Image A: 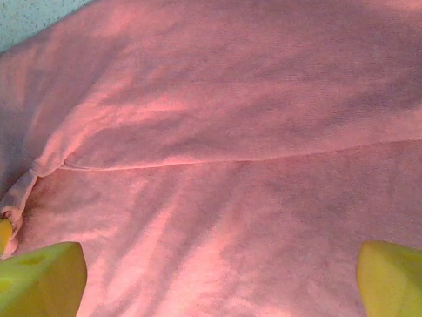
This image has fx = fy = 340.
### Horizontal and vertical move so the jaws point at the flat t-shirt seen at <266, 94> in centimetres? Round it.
3 to the right, 0 up

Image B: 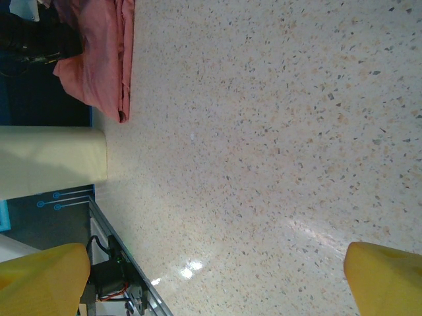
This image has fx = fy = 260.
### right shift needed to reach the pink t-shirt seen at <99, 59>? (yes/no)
No

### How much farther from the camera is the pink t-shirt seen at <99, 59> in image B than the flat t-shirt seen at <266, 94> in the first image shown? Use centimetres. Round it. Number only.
23

